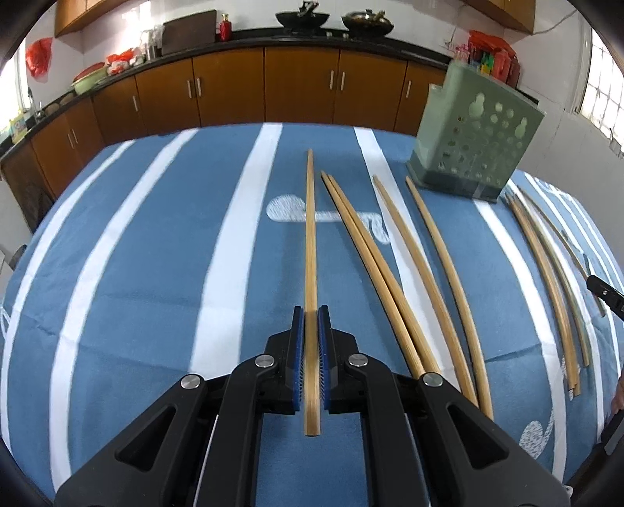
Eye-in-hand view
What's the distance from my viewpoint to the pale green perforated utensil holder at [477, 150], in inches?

7.5

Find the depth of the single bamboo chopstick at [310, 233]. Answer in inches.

6.5

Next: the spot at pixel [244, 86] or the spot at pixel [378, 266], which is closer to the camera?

spot at pixel [378, 266]

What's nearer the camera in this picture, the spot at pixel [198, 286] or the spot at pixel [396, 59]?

spot at pixel [198, 286]

